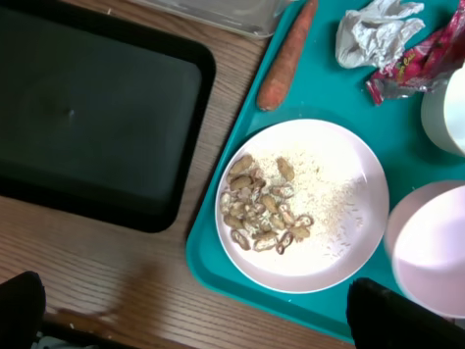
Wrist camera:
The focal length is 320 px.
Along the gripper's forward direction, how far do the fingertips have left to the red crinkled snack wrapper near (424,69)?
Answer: 10.6 inches
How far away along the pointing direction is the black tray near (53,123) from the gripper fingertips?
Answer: 9.7 inches
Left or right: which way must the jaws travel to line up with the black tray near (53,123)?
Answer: left
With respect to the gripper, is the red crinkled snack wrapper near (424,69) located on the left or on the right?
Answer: right
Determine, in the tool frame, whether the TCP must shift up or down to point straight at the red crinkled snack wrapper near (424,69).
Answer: up
